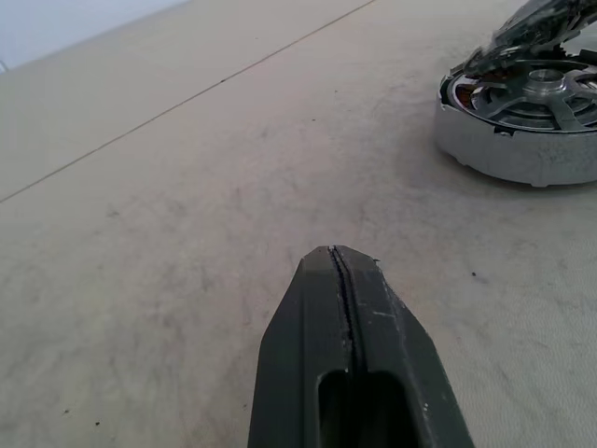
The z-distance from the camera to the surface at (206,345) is 13.2 centimetres.
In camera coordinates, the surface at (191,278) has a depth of 15.8 centimetres.
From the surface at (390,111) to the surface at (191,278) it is 15.9 centimetres.
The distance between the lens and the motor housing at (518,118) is 16.1 centimetres.
